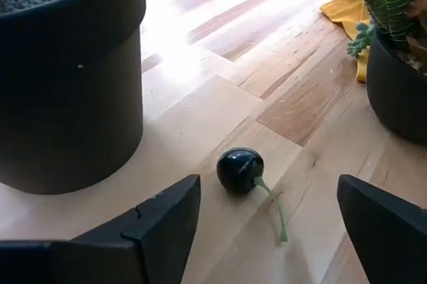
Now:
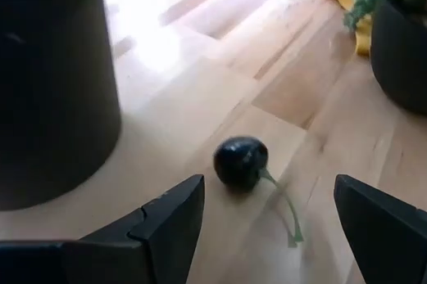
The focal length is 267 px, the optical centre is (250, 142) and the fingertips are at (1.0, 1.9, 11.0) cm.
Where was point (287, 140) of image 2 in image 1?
[283, 154]
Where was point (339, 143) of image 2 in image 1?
[330, 160]
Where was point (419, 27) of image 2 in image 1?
[403, 65]
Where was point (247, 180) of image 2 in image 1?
[242, 186]
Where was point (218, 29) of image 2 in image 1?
[233, 52]
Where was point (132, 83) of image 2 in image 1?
[154, 96]
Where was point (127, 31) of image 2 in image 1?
[155, 48]
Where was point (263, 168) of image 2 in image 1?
[258, 177]
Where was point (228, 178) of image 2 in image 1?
[227, 183]
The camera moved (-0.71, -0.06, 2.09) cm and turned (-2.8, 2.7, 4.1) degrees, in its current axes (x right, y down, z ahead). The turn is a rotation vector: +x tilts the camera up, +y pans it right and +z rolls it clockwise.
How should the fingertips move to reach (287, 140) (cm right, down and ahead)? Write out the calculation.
In image 1: (283, 154)
Lens distortion: small
Without the rotation = (283, 154) rotated by (2.8, -2.7, -4.1) degrees = (271, 139)
Disparity in x = 271 − 287 = -16 px
Pixels from centre = 271 − 250 = 21 px
Depth = (focal length × move right − pixels from centre × move ahead) ÷ disparity = (267 × (-0.71) − 21 × 2.09) ÷ (-16) = (-189.57 − 43.89) ÷ (-16) = -233.46 ÷ (-16) = 14.6 cm
Right of the camera = (x − centre x) × depth ÷ focal length = (287 − 250) × 14.6 ÷ 267 = 2.0 cm
Down from the camera = (y − centre y) × depth ÷ focal length = (140 − 142) × 14.6 ÷ 267 = -0.1 cm
From the fingertips = (right, down, depth) − fingertips = (2.0, -0.1, 14.6) − (1.0, 1.9, 11.0) = (1.0, -2.0, 3.6) cm
Between the fingers? no
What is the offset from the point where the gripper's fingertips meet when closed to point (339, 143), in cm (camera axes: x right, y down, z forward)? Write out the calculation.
In image 1: (330, 160)
Lens distortion: small
Without the rotation = (330, 160) rotated by (2.8, -2.7, -4.1) degrees = (317, 142)
Disparity in x = 317 − 339 = -22 px
Pixels from centre = 317 − 250 = 67 px
Depth = (focal length × move right − pixels from centre × move ahead) ÷ disparity = (267 × (-0.71) − 67 × 2.09) ÷ (-22) = (-189.57 − 140.03) ÷ (-22) = -329.6 ÷ (-22) = 15.0 cm
Right of the camera = (x − centre x) × depth ÷ focal length = (339 − 250) × 15.0 ÷ 267 = 5.0 cm
Down from the camera = (y − centre y) × depth ÷ focal length = (143 − 142) × 15.0 ÷ 267 = 0.1 cm
From the fingertips = (right, down, depth) − fingertips = (5.0, 0.1, 15.0) − (1.0, 1.9, 11.0) = (4.0, -1.8, 4.0) cm
Between the fingers? no
